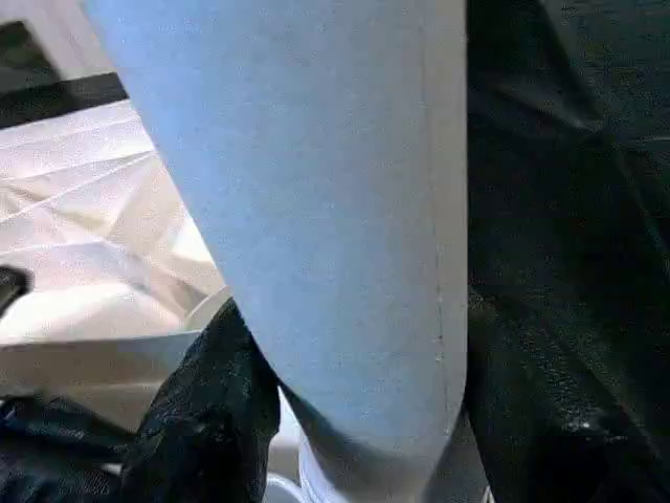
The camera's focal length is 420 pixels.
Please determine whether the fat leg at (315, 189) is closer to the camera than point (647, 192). Yes
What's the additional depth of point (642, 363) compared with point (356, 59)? 12.9cm
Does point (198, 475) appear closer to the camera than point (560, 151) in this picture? Yes
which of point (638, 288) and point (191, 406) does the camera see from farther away Point (638, 288)
